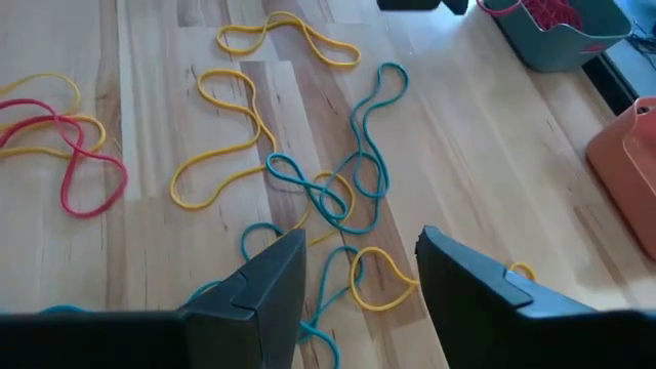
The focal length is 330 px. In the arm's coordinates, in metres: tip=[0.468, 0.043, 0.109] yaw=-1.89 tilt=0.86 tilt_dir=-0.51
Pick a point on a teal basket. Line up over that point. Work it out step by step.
Teal basket: pixel (555, 50)
Spot straight below the gripper: (311, 296)
Offset right in the image ≈ 0.244 m
Offset up in the image ≈ 0.248 m
Image right, in the arm's axes = (cos(yaw), sin(yaw)) = (cos(-1.89), sin(-1.89)) = (-0.314, -0.949)
Image up, in the arm's axes = (-sin(yaw), cos(yaw)) = (0.949, -0.314)
Move = offset right × image right + offset up × image up = 0.244 × (-0.314, -0.949) + 0.248 × (0.949, -0.314) = (0.159, -0.309) m
Goal = tip + move = (0.468, 0.043) + (0.159, -0.309) = (0.627, -0.266) m
Distance to move = √(0.159² + (-0.309)²) = 0.348 m
Lined up to begin with (within 0.02 m)? 0.348 ≥ 0.02, so no
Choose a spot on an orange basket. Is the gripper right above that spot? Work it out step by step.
Orange basket: pixel (622, 147)
Spot straight below the gripper: (311, 296)
Offset right in the image ≈ 0.270 m
Offset up in the image ≈ 0.130 m
Image right, in the arm's axes = (cos(yaw), sin(yaw)) = (cos(-1.89), sin(-1.89)) = (-0.314, -0.949)
Image up, in the arm's axes = (-sin(yaw), cos(yaw)) = (0.949, -0.314)
Move = offset right × image right + offset up × image up = 0.270 × (-0.314, -0.949) + 0.130 × (0.949, -0.314) = (0.039, -0.297) m
Goal = tip + move = (0.468, 0.043) + (0.039, -0.297) = (0.507, -0.254) m
Distance to move = √(0.039² + (-0.297)²) = 0.300 m
Lined up (within 0.02 m)? 0.300 ≥ 0.02, so no
